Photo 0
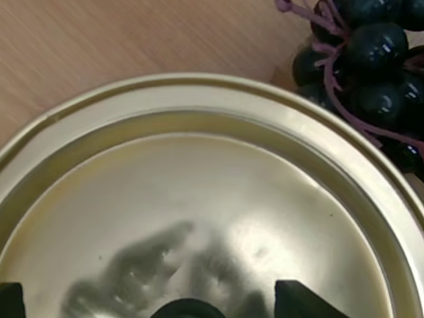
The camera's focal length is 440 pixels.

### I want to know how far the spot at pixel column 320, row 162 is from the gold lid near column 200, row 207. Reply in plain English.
A string stretched from the spot at pixel column 320, row 162 to the gold lid near column 200, row 207 would measure 4.2 centimetres.

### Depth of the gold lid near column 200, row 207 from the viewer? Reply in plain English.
From where the picture was taken, the gold lid near column 200, row 207 is about 14.1 centimetres away.

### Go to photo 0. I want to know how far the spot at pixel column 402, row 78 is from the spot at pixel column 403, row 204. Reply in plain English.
The estimated distance from the spot at pixel column 403, row 204 to the spot at pixel column 402, row 78 is 5.3 centimetres.

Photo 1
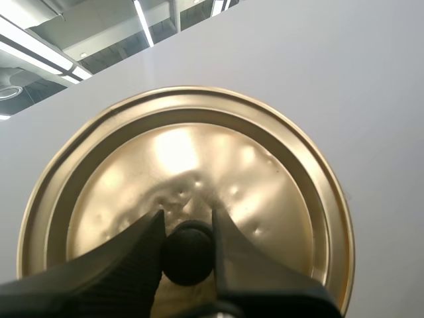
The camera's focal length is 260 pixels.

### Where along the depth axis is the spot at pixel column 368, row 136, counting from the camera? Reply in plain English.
The spot at pixel column 368, row 136 has a depth from the camera of 26.5 centimetres.

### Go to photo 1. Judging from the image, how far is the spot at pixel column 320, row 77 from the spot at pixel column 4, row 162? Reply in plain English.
The Euclidean distance from the spot at pixel column 320, row 77 to the spot at pixel column 4, row 162 measures 32.9 centimetres.

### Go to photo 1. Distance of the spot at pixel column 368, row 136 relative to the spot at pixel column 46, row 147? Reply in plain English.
The spot at pixel column 46, row 147 and the spot at pixel column 368, row 136 sit about 32.4 centimetres from each other.

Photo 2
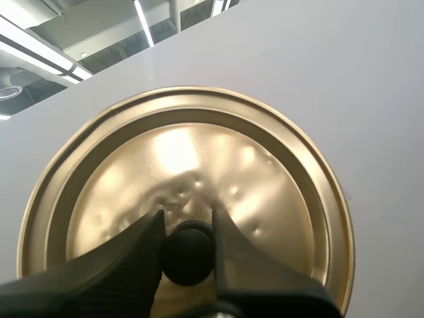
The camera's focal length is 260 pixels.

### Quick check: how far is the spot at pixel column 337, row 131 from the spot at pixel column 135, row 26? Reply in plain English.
The spot at pixel column 337, row 131 and the spot at pixel column 135, row 26 sit about 36.5 centimetres from each other.

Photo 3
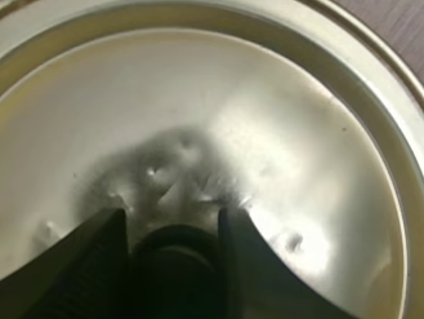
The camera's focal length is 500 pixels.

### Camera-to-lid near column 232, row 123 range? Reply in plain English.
The z-distance from the camera to the lid near column 232, row 123 is 14.0 centimetres.

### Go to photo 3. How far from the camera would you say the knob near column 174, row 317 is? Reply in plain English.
The estimated depth of the knob near column 174, row 317 from the camera is 12.3 centimetres.

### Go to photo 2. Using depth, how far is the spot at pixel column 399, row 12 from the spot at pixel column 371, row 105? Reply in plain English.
The distance from the spot at pixel column 399, row 12 to the spot at pixel column 371, row 105 is 12.8 centimetres.

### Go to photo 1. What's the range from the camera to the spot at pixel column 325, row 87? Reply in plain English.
The camera is separated from the spot at pixel column 325, row 87 by 27.6 centimetres.

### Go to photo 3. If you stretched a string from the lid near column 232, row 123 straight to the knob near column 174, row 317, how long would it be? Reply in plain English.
The Euclidean distance from the lid near column 232, row 123 to the knob near column 174, row 317 measures 5.2 centimetres.

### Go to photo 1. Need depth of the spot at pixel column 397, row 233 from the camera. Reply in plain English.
The camera is separated from the spot at pixel column 397, row 233 by 24.4 centimetres.

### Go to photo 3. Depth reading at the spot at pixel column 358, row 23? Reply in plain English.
The depth of the spot at pixel column 358, row 23 is 13.2 centimetres.

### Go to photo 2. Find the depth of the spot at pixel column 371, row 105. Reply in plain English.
Relative to the camera, the spot at pixel column 371, row 105 sits at a depth of 27.3 centimetres.

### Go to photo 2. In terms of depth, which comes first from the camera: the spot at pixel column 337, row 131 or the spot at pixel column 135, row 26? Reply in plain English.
Of the spot at pixel column 135, row 26 and the spot at pixel column 337, row 131, the one nearer the lens is the spot at pixel column 337, row 131.

